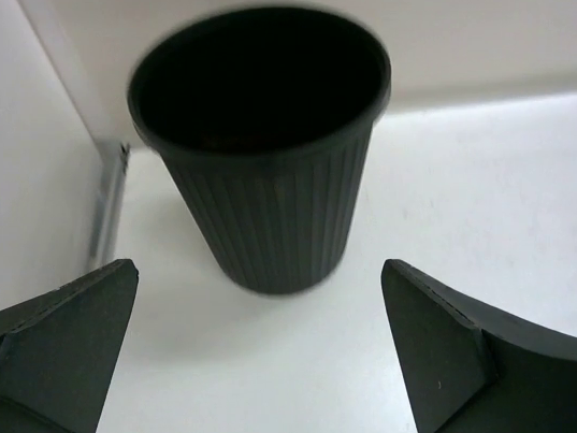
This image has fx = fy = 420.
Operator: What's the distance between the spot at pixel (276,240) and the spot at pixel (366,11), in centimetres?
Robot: 40.7cm.
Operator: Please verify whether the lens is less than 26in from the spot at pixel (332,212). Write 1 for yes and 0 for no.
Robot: 1
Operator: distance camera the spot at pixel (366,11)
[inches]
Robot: 24.4in.
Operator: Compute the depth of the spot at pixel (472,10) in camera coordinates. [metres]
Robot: 0.636m.
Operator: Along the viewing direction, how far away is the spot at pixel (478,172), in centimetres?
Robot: 64.0cm.
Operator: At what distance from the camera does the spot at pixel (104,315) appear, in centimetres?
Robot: 11.8cm.
